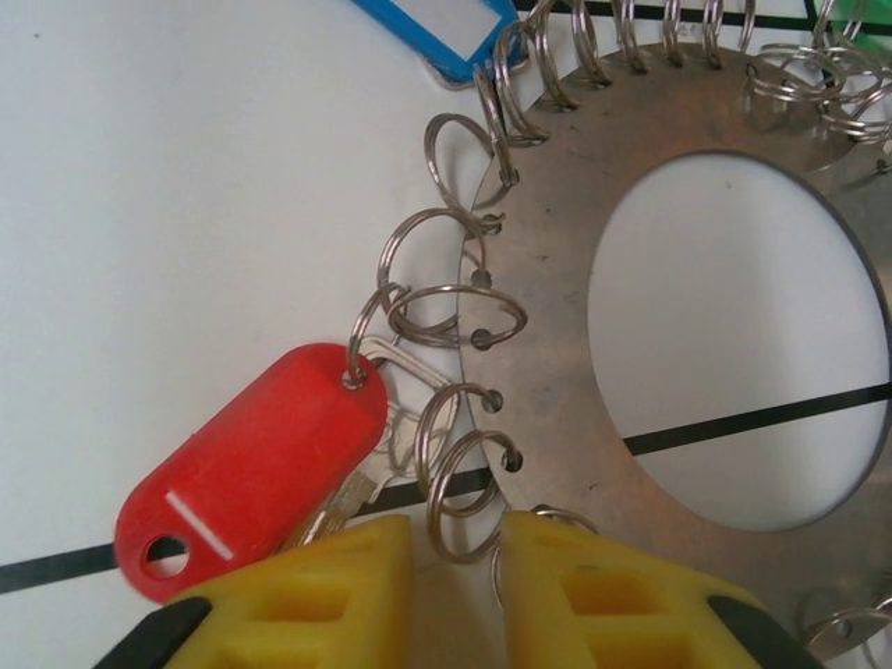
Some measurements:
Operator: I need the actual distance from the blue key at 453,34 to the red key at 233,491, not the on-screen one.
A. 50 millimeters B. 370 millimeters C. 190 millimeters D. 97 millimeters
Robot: D. 97 millimeters
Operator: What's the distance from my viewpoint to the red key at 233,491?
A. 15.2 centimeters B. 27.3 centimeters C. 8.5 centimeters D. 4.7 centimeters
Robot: C. 8.5 centimeters
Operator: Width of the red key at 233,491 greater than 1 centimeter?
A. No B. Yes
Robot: B. Yes
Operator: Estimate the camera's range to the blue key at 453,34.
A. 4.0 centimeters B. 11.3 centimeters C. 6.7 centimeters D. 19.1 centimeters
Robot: B. 11.3 centimeters
